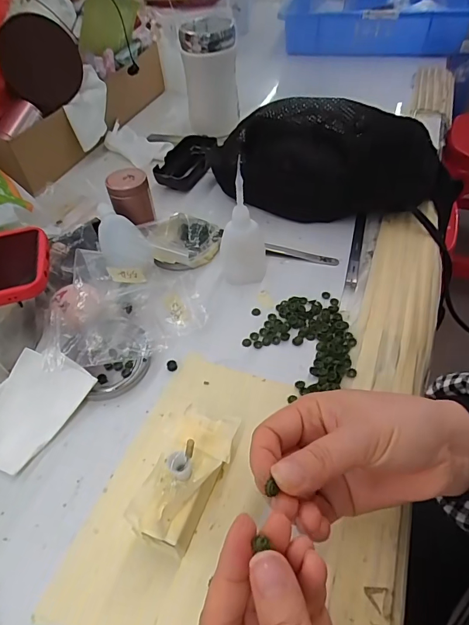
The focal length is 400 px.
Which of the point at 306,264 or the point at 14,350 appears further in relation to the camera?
the point at 306,264

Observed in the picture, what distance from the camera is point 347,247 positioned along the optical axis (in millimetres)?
437

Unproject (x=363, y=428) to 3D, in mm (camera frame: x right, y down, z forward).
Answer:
(68, 61, 212)

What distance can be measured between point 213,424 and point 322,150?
1.005ft

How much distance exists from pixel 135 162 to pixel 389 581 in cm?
56.5

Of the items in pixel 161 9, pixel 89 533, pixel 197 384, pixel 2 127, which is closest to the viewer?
pixel 89 533

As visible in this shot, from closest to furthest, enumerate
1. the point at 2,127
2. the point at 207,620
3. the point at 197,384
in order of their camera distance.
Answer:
the point at 207,620
the point at 197,384
the point at 2,127

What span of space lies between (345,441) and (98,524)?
0.177 m

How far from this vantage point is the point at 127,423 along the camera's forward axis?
1.033ft

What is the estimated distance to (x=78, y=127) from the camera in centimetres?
55.4

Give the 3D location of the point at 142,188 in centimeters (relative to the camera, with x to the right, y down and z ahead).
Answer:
(-9.9, -13.4, 43.4)

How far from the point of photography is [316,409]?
23.8cm

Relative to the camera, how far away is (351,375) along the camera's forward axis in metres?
0.328

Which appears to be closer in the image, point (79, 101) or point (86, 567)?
point (86, 567)

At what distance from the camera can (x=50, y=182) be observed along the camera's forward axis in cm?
54.2

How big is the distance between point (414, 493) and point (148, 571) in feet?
0.545

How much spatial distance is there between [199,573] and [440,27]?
0.936 metres

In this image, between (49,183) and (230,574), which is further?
(49,183)

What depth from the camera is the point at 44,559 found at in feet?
0.841

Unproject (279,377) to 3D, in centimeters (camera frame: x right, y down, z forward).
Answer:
(3.7, 5.4, 33.4)

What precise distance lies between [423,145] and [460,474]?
312mm

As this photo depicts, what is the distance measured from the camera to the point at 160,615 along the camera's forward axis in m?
0.235

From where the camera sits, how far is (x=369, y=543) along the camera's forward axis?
0.824 feet
